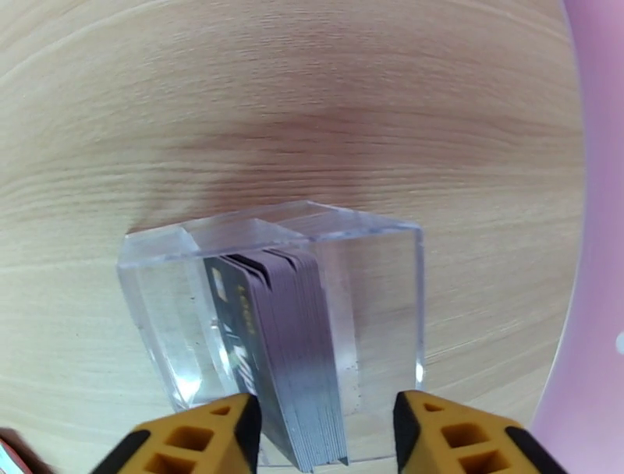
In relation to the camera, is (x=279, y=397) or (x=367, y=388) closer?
(x=279, y=397)

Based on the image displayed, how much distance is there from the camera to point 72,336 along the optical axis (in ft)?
0.462

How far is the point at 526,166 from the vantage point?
167mm

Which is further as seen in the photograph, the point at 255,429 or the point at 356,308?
the point at 356,308

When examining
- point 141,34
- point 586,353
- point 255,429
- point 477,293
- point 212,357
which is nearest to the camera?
point 255,429

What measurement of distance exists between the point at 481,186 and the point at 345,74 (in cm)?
9.4

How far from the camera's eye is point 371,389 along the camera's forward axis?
18.2 cm

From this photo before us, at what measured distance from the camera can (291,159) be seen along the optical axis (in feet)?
0.469

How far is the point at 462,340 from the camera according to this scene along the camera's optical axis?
0.613 feet

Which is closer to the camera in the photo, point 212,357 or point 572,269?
point 212,357

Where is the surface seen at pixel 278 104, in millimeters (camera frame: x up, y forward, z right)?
(62, 136, -20)

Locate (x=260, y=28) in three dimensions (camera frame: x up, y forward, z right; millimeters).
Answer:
(100, 124, -29)

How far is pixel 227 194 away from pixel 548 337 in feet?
0.835

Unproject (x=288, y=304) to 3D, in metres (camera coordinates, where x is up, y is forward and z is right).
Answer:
(-0.016, 0.090, -0.010)

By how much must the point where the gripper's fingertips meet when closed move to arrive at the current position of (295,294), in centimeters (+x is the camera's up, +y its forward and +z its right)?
(3.5, 0.0, -1.0)

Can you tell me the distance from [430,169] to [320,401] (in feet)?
0.390

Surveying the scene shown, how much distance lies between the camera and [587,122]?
6.72 inches

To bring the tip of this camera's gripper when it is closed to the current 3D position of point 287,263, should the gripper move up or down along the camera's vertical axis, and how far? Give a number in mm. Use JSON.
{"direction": "up", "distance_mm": 44}

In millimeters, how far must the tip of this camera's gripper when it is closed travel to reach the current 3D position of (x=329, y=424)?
15

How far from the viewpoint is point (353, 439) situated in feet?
0.630

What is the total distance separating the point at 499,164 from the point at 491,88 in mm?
45

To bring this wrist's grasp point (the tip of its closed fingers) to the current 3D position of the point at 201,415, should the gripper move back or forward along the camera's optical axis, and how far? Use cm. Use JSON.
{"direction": "back", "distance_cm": 1.8}

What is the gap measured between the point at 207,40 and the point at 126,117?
52 mm

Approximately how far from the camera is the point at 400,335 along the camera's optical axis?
176mm

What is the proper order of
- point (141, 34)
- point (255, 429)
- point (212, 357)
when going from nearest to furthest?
point (255, 429)
point (141, 34)
point (212, 357)

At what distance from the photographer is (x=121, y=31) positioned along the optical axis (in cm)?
10.9

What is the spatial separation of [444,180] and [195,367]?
16.5 cm
